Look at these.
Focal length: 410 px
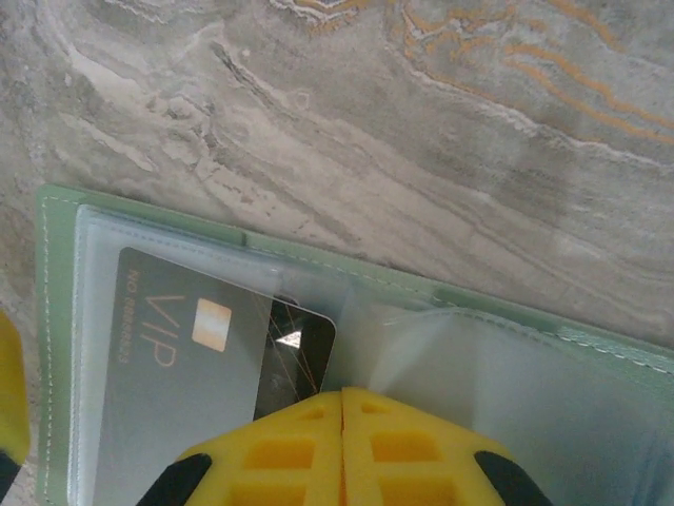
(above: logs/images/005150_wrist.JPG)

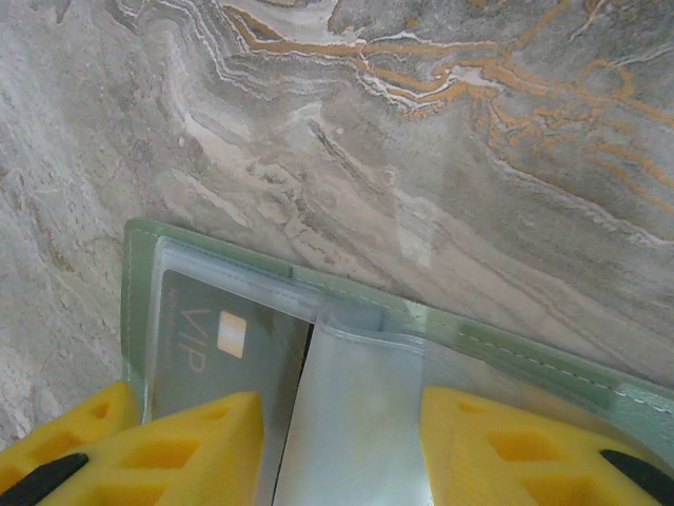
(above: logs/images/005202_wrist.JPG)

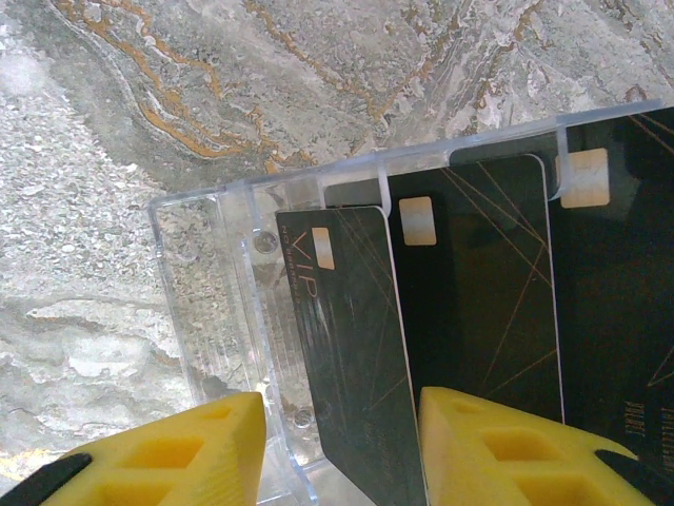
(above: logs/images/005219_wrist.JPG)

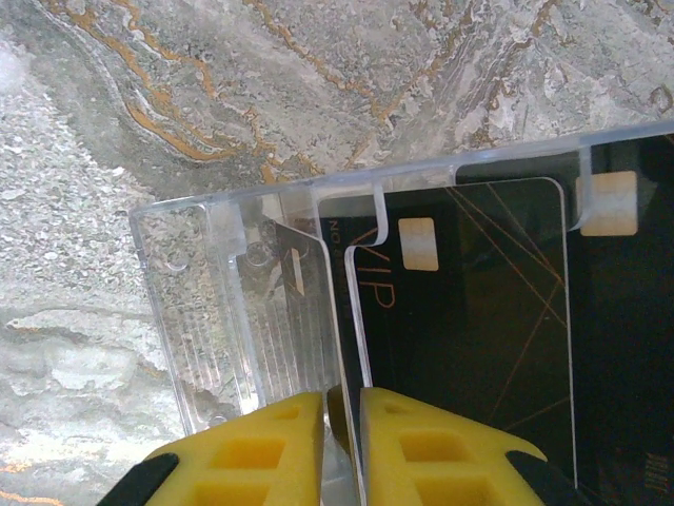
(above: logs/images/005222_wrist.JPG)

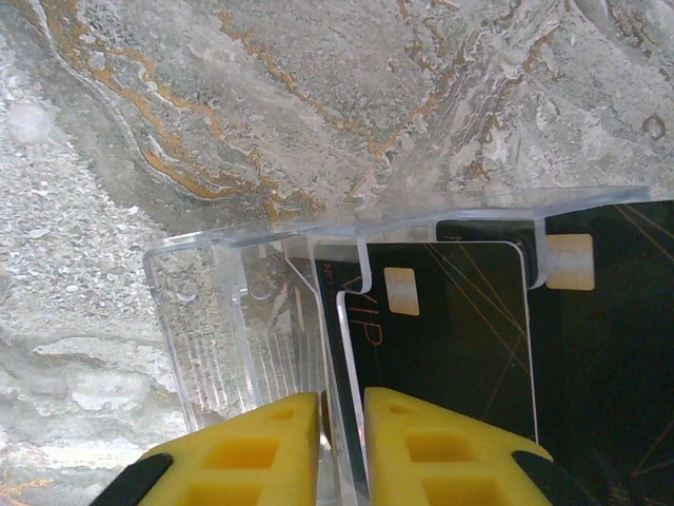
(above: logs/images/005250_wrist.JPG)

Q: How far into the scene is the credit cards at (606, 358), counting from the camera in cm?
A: That's 7.8 cm.
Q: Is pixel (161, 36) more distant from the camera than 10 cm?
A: yes
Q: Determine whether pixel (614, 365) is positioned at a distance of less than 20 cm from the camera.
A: yes
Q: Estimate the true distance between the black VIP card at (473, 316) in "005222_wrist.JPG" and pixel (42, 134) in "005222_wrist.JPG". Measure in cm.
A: approx 13.0 cm
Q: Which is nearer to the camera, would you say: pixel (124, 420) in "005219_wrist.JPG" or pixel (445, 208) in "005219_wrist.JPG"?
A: Pretty sure it's pixel (445, 208) in "005219_wrist.JPG".
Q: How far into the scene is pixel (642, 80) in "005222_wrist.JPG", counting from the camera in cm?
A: That's 18.4 cm.
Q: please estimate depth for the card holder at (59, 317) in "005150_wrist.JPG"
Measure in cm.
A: I'd estimate 12.2 cm.
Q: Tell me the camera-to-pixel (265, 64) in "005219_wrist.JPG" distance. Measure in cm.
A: Looks like 14.5 cm.
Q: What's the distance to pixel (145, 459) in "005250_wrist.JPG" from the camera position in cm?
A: The camera is 6.4 cm from pixel (145, 459) in "005250_wrist.JPG".
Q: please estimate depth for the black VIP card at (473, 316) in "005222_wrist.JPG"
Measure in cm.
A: Depth: 7.9 cm.
